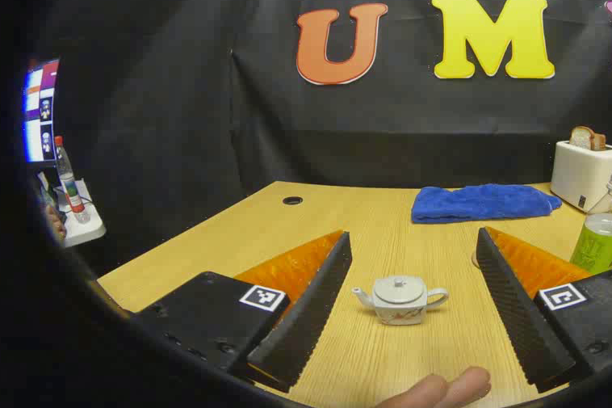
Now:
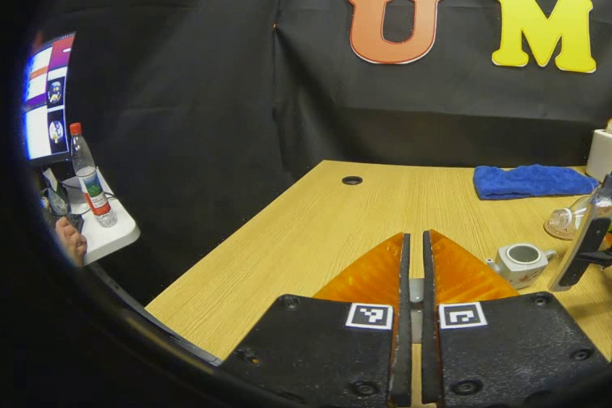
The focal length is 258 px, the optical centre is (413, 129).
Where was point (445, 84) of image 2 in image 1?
[386, 101]
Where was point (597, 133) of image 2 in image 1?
[559, 145]
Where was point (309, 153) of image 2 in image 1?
[265, 174]
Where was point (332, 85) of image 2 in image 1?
[281, 107]
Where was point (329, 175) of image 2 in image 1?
[273, 195]
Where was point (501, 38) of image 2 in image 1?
[444, 49]
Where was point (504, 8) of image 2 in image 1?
[446, 17]
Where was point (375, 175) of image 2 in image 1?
[317, 196]
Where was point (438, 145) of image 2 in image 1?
[383, 164]
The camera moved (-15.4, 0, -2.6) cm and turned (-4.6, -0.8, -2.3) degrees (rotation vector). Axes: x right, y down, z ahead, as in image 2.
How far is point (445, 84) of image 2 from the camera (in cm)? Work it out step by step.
Match in image 1: (386, 101)
Lens distortion: too large to triangulate
Estimated depth ≈ 73.4 cm
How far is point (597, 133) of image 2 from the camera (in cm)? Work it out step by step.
Match in image 1: (559, 145)
Lens distortion: too large to triangulate
Estimated depth ≈ 62.4 cm
